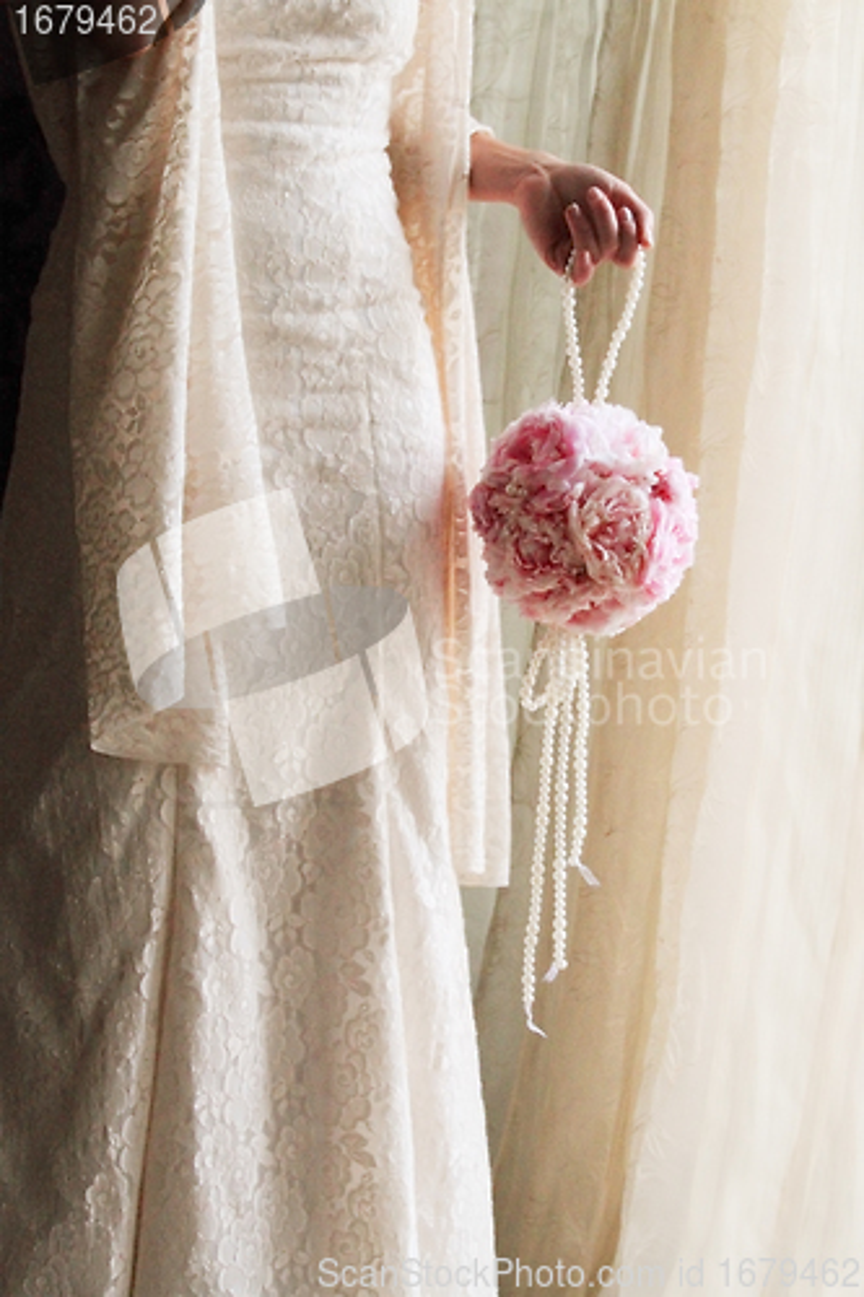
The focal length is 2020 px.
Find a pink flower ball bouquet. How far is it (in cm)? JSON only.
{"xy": [585, 517], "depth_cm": 177.9}
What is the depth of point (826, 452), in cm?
221.4
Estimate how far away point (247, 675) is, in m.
1.76
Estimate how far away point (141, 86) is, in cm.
169.5
